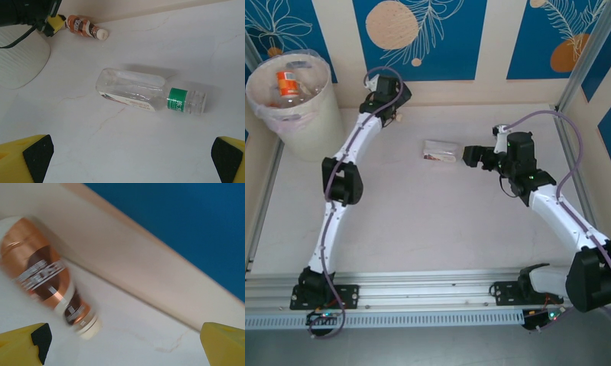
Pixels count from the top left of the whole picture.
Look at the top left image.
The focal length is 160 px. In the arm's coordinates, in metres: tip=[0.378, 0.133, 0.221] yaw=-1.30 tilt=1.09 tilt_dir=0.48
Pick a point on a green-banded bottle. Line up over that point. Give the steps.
Green-banded bottle: at (151, 95)
Where the gripper would land: (180, 174)
Gap right in the picture ≈ -0.023 m
Gap up in the picture ≈ 0.120 m
Picture right, in the arm's axes = (cos(yaw), sin(yaw)) = (cos(-1.30), sin(-1.30)) = (0.267, -0.964)
Picture up, in the arm's axes = (-sin(yaw), cos(yaw)) = (0.964, 0.267)
Move = gap right × picture right + gap up × picture up = -0.023 × (0.267, -0.964) + 0.120 × (0.964, 0.267) = (0.110, 0.054) m
New position = tip + move = (0.378, 0.133) + (0.110, 0.054) = (0.488, 0.187) m
Length of the move = √(0.110² + 0.054²) = 0.123 m
Lined up before moving (within 0.02 m)? 0.123 ≥ 0.02, so no
